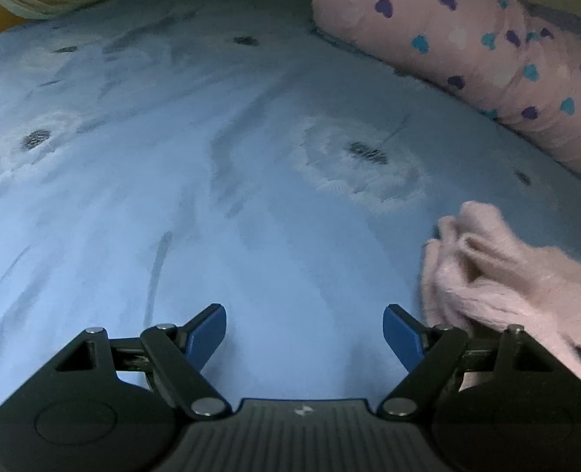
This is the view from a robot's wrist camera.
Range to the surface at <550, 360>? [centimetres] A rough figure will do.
7 cm
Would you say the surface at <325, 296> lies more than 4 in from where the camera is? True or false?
True
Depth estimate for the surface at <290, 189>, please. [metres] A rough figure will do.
0.30 m
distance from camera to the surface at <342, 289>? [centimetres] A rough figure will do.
24 cm
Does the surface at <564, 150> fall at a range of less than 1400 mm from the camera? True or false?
True
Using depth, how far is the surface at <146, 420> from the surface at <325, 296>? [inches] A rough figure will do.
7 in
